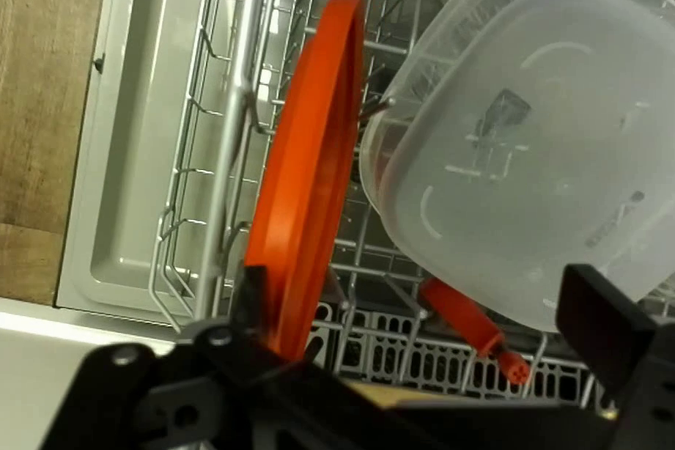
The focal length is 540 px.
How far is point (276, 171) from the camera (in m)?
0.189
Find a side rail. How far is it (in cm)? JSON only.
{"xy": [231, 147], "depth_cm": 17.2}
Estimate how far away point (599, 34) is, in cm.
21.2
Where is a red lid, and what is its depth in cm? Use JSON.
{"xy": [307, 184], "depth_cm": 18.6}
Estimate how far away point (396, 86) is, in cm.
27.5
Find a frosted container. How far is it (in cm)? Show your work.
Location: (578, 141)
Endpoints: (456, 289), (671, 2)
Span in the image = √((671 - 456)² + (289 - 2)²) = 359 px
Real span ≈ 16.4 cm
Depth = focal length × real span / span in the image = 540 × 16.4 / 359 = 24.7 cm
